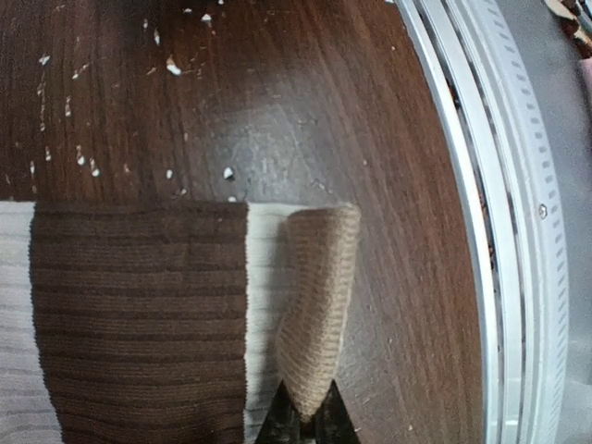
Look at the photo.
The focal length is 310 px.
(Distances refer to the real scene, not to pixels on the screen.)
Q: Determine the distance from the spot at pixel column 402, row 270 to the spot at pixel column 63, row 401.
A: I'd say 12.8 centimetres.
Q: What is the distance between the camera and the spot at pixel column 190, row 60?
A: About 8.7 centimetres from the camera.
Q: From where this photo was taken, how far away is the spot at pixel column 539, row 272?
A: Somewhere near 16.4 centimetres.
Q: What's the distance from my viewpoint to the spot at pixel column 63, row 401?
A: About 6.5 centimetres.
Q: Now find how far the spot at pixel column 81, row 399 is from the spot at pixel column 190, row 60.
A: approx 11.2 centimetres
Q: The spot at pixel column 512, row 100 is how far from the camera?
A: The depth is 16.2 centimetres.
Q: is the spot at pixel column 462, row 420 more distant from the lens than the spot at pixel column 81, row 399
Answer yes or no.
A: yes
